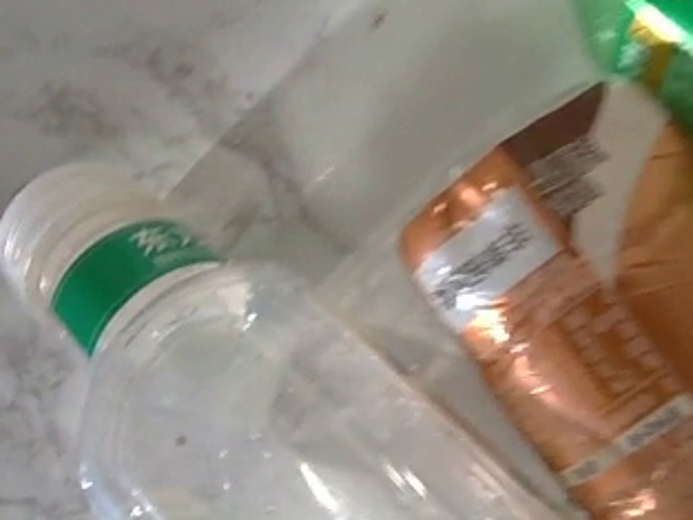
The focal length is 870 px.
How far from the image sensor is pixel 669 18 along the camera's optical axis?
14.6cm

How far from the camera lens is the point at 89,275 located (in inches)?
7.78

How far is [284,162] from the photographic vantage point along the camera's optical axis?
0.764 feet

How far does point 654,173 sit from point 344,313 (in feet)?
0.321

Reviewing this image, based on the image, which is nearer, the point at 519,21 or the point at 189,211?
the point at 519,21

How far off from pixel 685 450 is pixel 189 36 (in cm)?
17.8

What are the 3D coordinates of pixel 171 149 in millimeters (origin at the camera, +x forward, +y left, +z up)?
(247, 47, 30)

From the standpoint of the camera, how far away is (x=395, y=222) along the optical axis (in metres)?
0.218

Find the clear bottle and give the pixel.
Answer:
[313,501]

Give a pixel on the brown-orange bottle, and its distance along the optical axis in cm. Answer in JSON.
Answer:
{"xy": [689, 410], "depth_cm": 13.1}

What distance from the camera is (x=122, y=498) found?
167 mm

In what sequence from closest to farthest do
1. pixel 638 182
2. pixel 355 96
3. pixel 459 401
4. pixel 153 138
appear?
pixel 638 182, pixel 459 401, pixel 355 96, pixel 153 138

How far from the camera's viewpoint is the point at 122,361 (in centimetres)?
17.8

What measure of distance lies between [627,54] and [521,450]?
0.092m

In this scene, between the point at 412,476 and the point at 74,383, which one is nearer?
the point at 412,476

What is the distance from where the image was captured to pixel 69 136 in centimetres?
26.2

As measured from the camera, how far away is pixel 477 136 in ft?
0.699

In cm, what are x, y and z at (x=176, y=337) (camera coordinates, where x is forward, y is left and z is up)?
(17.7, 3.3, -1.5)

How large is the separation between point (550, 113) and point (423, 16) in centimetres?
8.6
